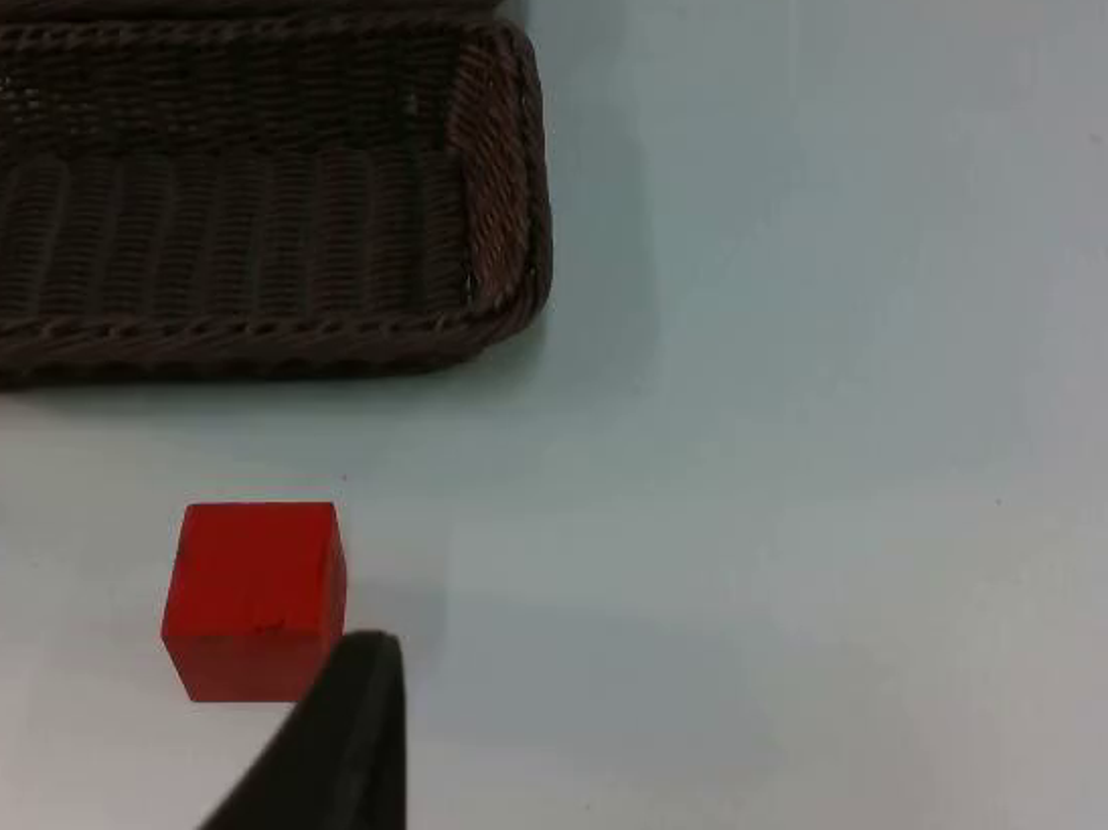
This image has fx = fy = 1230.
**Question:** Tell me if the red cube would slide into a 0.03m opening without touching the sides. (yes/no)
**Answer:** No.

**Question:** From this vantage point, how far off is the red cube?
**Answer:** Depth: 0.387m.

